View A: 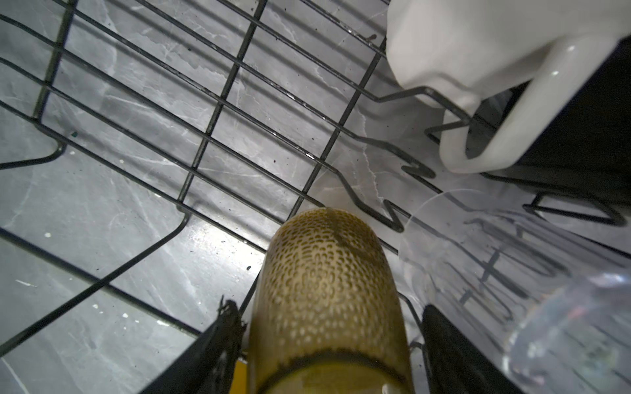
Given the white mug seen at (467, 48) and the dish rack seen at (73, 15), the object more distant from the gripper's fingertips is the dish rack.
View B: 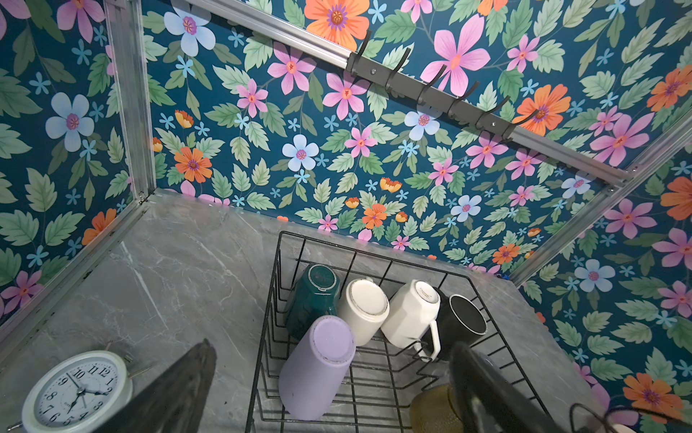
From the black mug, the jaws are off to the left as seen in the photo.
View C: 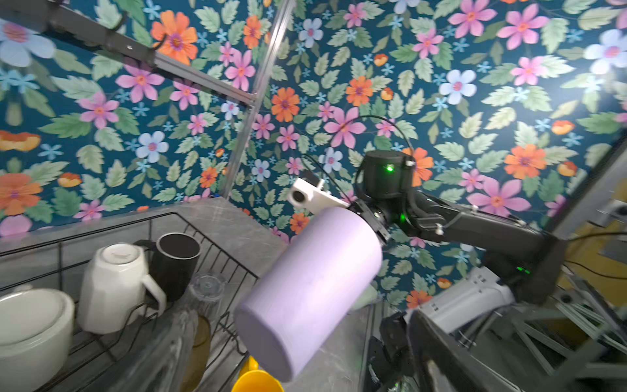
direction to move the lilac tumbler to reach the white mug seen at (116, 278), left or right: left
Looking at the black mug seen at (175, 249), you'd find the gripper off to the right in this shot.
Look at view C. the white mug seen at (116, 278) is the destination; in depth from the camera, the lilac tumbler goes farther
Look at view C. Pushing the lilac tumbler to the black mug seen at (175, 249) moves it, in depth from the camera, farther
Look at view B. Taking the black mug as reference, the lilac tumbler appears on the left side in the photo.
